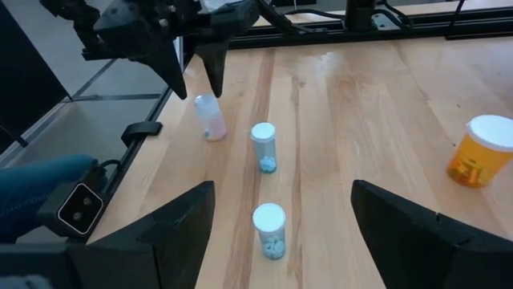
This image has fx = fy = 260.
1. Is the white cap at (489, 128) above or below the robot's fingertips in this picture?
Above.
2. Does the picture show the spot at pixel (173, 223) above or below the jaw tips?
Below.
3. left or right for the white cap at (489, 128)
right
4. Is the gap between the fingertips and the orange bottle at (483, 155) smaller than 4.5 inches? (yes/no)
No.
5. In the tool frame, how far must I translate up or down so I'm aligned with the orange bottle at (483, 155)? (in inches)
down 1.5
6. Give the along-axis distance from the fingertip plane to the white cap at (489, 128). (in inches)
5.4
